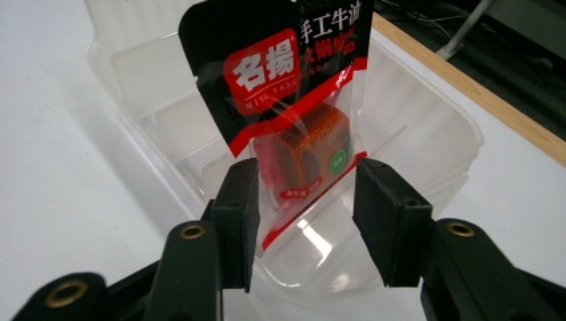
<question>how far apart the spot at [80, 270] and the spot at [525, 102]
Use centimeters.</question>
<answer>About 188.0cm apart.</answer>
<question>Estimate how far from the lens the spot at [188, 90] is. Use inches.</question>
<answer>Close to 10.1in.</answer>
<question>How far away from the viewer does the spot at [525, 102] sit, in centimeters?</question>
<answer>I'd say 144.4cm.</answer>
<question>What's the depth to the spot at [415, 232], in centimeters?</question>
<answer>Maybe 7.2cm.</answer>
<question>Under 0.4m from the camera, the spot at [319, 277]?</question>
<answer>Yes.</answer>
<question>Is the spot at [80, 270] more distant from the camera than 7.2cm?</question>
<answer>Yes.</answer>
